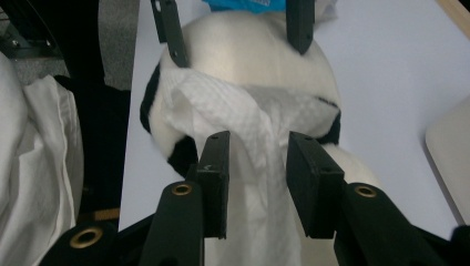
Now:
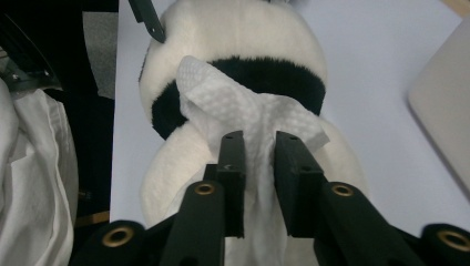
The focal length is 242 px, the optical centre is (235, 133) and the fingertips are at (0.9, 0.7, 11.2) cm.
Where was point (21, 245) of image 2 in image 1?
[24, 241]
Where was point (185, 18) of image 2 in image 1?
[217, 48]
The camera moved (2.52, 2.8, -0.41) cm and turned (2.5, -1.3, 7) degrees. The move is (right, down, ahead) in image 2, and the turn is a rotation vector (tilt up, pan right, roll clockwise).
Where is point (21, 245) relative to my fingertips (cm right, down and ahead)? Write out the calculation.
In image 1: (24, 241)
Lens distortion: small
With the camera's turn undone = (24, 241) rotated by (-2.5, 1.3, -7) degrees = (44, 277)
Parallax in y = 277 - 245 = 32 px
Pixels from centre = 277 - 133 = 144 px
Depth = (focal length * move down - pixels from centre * move ahead) / parallax = (242 * 2.8 - 144 * (-0.41)) / 32 = (677.6 - (-59.04)) / 32 = 736.64 / 32 = 23.0 cm
Right of the camera ≈ -20.5 cm
Down from the camera ≈ 10.8 cm
Offset = (right, down, depth) - fingertips = (-20.5, 10.8, 23.0) - (0.9, 0.7, 11.2) = (-21.4, 10.1, 11.8) cm
Between the fingers? no
